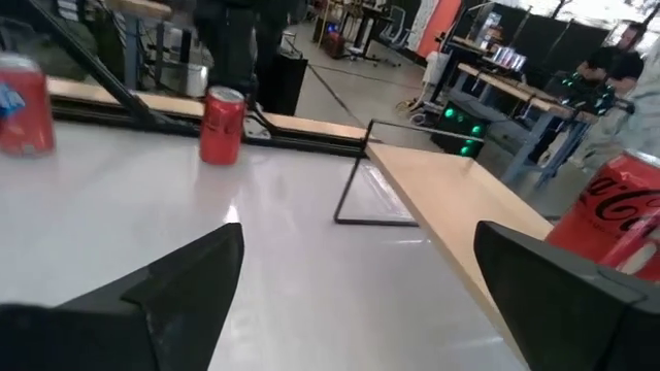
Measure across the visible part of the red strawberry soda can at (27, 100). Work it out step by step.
Actual size: about 12.8 cm
Edges: (27, 57), (27, 154)
Size in pixels = 154 - 57 = 97 px
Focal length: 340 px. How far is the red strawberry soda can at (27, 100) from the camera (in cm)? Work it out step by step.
Distance = focal length * actual size / size in pixels = 340 * 12.8 / 97 = 44.9 cm
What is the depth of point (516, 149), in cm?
307.6
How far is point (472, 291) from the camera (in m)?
0.282
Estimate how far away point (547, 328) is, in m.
0.077
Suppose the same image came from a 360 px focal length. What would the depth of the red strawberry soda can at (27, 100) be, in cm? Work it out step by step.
Distance = focal length * actual size / size in pixels = 360 * 12.8 / 97 = 47.5 cm
